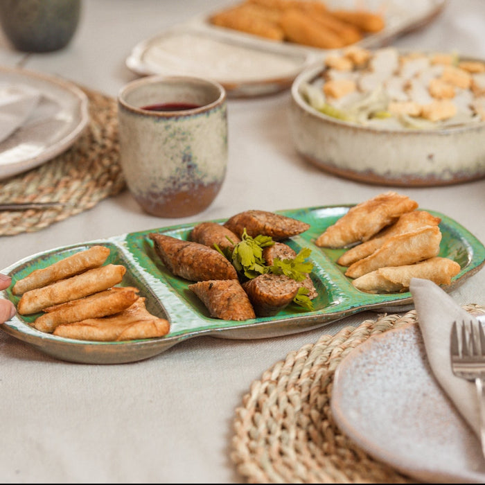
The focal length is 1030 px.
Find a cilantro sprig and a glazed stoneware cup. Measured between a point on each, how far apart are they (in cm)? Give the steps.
Cilantro sprig: at (258, 265), depth ≈ 70.7 cm
Glazed stoneware cup: at (173, 143), depth ≈ 81.3 cm
Offset across the image ≈ 11.5 cm
Depth offset = 81.3 − 70.7 = 10.6 cm
Distance = √(offset across the image² + depth offset²) = √(11.5² + 10.6²) = 15.6 cm
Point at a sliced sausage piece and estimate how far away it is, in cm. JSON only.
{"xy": [192, 259], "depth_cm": 71.9}
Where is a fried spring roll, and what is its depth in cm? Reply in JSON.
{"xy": [117, 326], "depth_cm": 65.4}
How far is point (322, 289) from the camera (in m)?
0.716
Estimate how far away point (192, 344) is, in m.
0.690
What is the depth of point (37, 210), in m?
0.860
